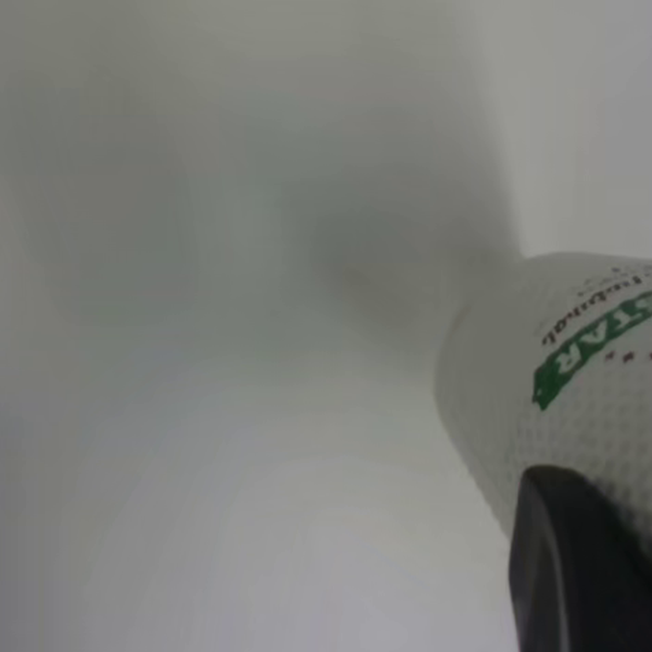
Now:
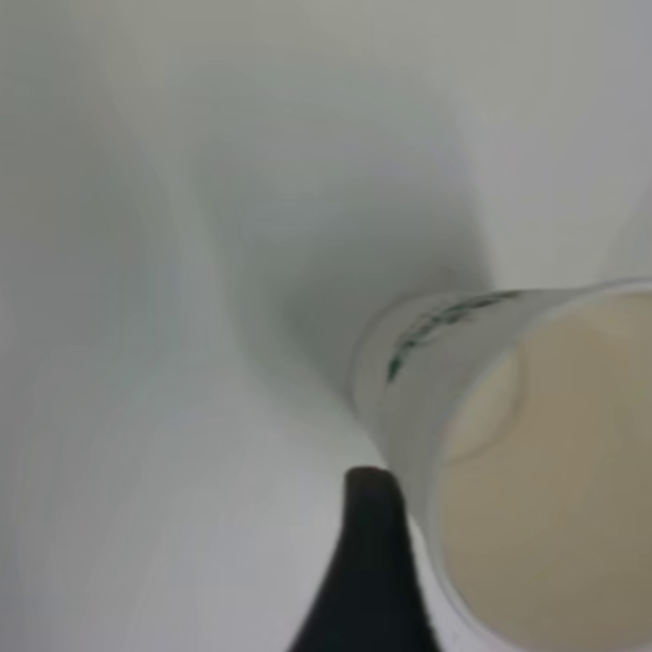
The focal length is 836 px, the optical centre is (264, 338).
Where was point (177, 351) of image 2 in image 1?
[209, 337]
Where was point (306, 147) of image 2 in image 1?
[364, 104]
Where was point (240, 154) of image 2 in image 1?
[287, 110]
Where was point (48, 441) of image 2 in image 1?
[61, 436]
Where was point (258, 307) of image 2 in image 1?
[302, 289]
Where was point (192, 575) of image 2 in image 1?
[220, 589]
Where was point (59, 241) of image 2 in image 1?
[77, 208]
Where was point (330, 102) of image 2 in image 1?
[394, 51]
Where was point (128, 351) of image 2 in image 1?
[153, 336]
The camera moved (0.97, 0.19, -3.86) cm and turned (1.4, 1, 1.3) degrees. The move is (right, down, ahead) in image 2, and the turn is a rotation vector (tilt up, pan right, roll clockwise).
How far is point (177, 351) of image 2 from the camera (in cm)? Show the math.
Same point in image 1: (209, 337)
Lens distortion: small
Without the rotation = (209, 337) rotated by (-1.4, -1, -1.3) degrees = (195, 359)
Disparity in x = 195 − 177 = 18 px
Pixels from centre = 195 − 264 = -69 px
Depth = (focal length × move right − pixels from centre × move ahead) ÷ disparity = (836 × 0.97 − (-69) × (-3.86)) ÷ 18 = (810.92 − 266.34) ÷ 18 = 544.58 ÷ 18 = 30.3 cm
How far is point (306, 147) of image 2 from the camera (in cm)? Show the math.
Same point in image 1: (364, 104)
Lens distortion: small
Without the rotation = (364, 104) rotated by (-1.4, -1, -1.3) degrees = (344, 124)
Disparity in x = 344 − 306 = 38 px
Pixels from centre = 344 − 264 = 80 px
Depth = (focal length × move right − pixels from centre × move ahead) ÷ disparity = (836 × 0.97 − 80 × (-3.86)) ÷ 38 = (810.92 − (-308.8)) ÷ 38 = 1119.72 ÷ 38 = 29.5 cm
